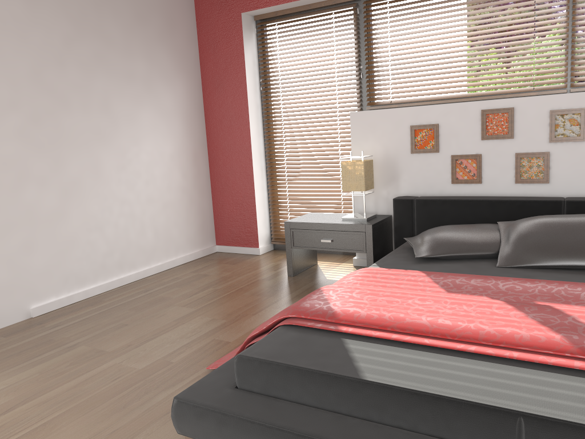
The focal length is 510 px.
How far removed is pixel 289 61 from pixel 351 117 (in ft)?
2.92

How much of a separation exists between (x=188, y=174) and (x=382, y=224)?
1866 millimetres

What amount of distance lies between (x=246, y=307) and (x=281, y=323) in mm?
1225

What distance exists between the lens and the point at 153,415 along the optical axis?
200 centimetres

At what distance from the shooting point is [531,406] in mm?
1337

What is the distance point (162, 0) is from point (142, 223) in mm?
1844

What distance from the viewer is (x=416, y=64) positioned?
382 centimetres

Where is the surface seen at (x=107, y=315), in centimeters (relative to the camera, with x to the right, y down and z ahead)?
(-118, 61, 323)

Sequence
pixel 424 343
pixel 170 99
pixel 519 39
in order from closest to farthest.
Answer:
pixel 424 343
pixel 519 39
pixel 170 99

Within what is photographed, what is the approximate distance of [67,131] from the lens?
136 inches

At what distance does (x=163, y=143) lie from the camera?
4.24m

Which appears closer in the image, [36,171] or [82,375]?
[82,375]

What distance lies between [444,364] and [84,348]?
1.95 meters

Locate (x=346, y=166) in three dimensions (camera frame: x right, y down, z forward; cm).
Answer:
(38, -38, 361)

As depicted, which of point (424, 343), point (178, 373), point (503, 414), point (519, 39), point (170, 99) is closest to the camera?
point (503, 414)

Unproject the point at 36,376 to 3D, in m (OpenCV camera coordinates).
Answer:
(-1.22, 0.75, 2.41)

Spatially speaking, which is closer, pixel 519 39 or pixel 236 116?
pixel 519 39

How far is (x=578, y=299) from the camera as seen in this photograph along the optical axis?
6.63 feet

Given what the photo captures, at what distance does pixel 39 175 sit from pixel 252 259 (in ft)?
6.10

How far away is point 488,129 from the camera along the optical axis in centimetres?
337

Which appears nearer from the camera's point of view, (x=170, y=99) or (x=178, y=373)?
(x=178, y=373)

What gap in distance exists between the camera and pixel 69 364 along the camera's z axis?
99.4 inches

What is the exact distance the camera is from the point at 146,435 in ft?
6.12
